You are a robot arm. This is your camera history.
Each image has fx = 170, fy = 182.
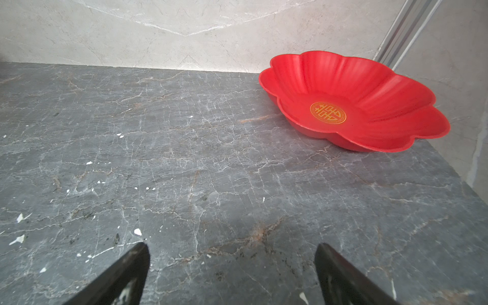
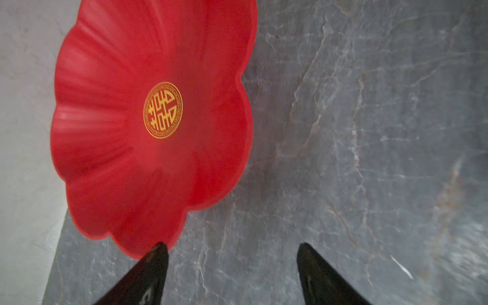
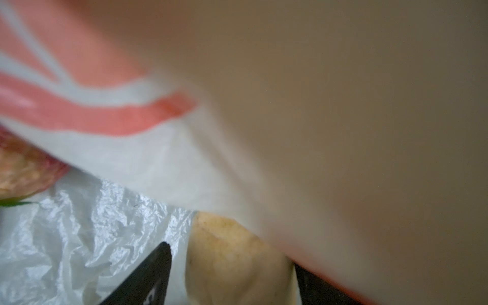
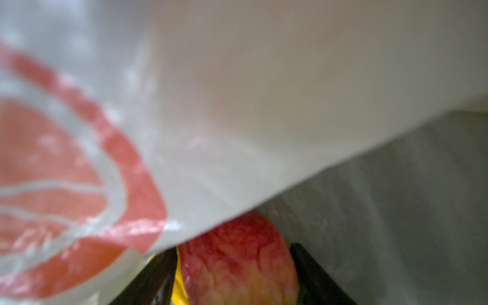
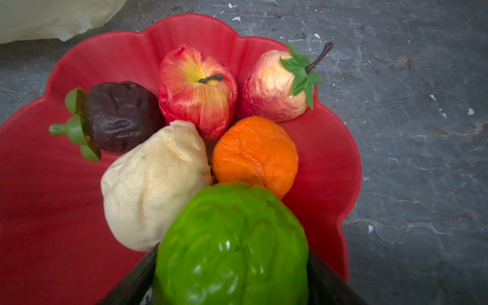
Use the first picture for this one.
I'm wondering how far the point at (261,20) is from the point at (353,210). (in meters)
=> 0.364 m
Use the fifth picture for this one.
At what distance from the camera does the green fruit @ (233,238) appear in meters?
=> 0.064 m
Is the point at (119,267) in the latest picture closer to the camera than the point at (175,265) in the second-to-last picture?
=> No
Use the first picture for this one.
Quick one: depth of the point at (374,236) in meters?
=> 0.174 m
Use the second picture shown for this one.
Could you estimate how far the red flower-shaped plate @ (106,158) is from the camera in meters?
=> 0.207 m
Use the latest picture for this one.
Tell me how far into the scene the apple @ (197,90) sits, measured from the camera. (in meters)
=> 0.116 m
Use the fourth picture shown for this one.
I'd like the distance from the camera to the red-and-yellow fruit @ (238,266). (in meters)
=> 0.070 m
